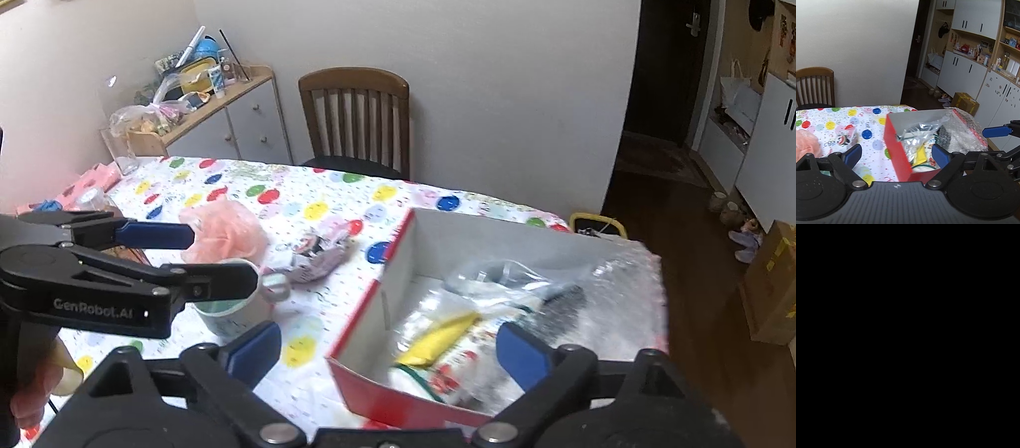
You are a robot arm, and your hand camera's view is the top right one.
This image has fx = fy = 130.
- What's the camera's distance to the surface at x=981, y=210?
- I'd say 3.6 centimetres.
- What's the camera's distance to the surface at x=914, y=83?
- I'd say 301.2 centimetres.
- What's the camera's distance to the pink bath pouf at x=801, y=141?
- I'd say 25.1 centimetres.
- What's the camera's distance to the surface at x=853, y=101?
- I'd say 126.3 centimetres.
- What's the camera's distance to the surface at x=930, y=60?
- I'd say 287.0 centimetres.
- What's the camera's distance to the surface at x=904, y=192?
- I'd say 5.2 centimetres.
